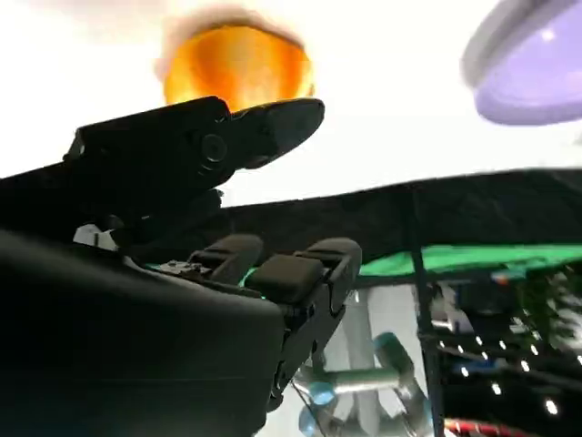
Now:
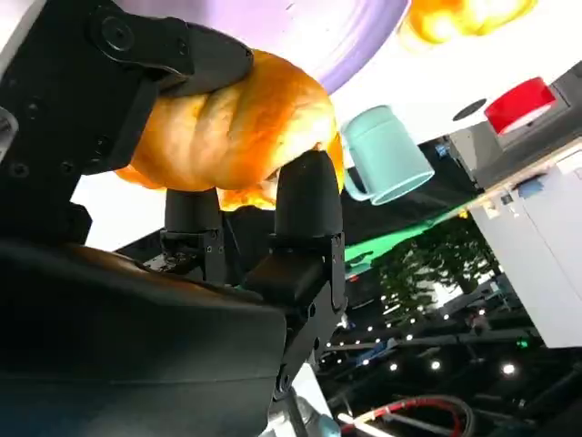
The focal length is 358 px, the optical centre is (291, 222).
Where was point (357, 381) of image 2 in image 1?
[450, 387]
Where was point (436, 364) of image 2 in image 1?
[553, 408]
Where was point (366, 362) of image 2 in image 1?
[465, 372]
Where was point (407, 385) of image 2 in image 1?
[506, 412]
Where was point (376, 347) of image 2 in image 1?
[480, 361]
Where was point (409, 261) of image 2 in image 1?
[558, 284]
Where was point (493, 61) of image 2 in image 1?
out of view
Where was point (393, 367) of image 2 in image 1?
[496, 389]
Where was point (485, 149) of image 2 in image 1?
out of view
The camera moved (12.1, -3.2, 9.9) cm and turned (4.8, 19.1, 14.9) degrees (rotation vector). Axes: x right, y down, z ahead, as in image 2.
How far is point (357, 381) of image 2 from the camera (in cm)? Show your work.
In image 1: (450, 387)
Lens distortion: small
With the camera's turn undone = (450, 387) rotated by (-4.8, -19.1, -14.9) degrees = (363, 376)
Parallax in x = 363 - 357 = 6 px, too small to triangulate
Depth by eye ≈ 480.7 cm
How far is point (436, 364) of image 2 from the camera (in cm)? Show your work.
In image 1: (553, 408)
Lens distortion: small
With the camera's turn undone = (553, 408) rotated by (-4.8, -19.1, -14.9) degrees = (442, 360)
Parallax in x = 442 - 436 = 6 px, too small to triangulate
Depth by eye ≈ 463.4 cm
